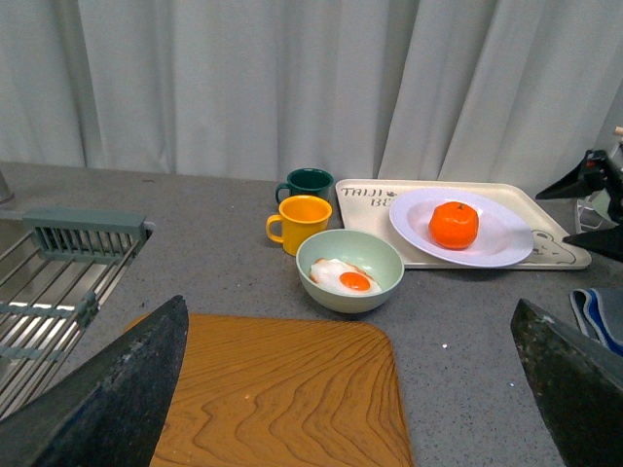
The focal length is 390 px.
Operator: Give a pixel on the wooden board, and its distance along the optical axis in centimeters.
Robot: x=282, y=389, 37 cm
